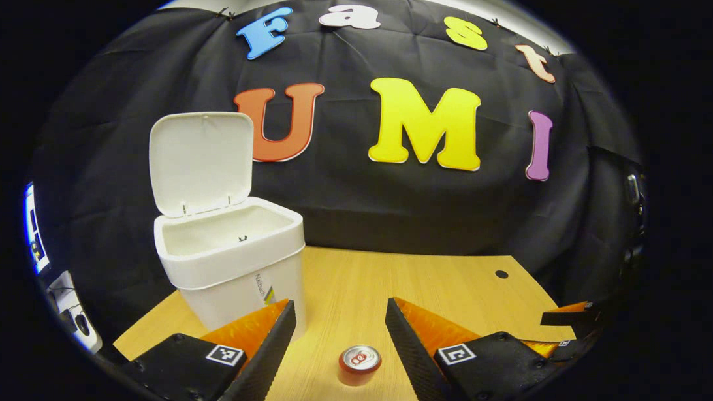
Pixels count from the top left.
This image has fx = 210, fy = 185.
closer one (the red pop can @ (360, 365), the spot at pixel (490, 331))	the red pop can @ (360, 365)
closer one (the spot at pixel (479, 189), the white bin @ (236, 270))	the white bin @ (236, 270)
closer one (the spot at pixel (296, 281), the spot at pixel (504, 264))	the spot at pixel (296, 281)
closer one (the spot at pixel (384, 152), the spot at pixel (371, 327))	the spot at pixel (371, 327)
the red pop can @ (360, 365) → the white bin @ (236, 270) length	20.3 cm
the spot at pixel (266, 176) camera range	62.1 cm
